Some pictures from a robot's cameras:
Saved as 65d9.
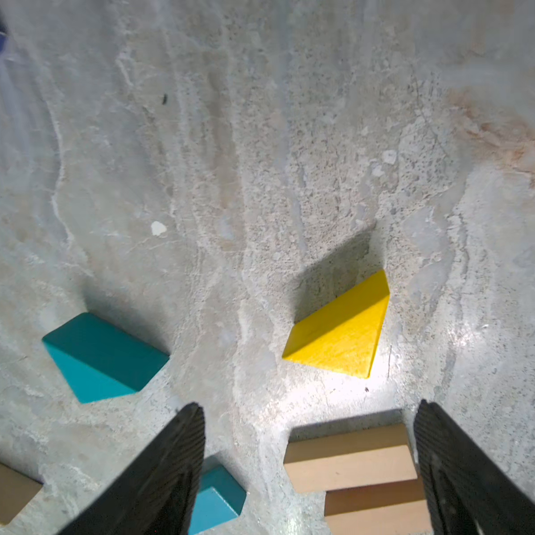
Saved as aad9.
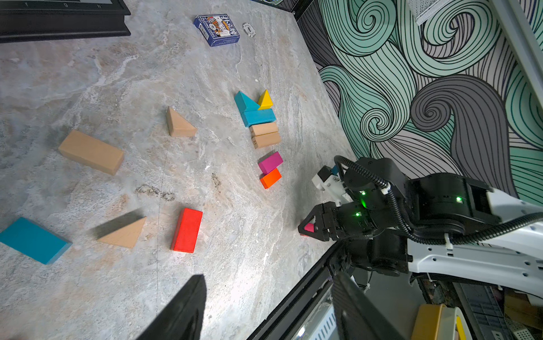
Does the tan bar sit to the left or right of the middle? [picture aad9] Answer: left
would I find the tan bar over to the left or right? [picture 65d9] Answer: right
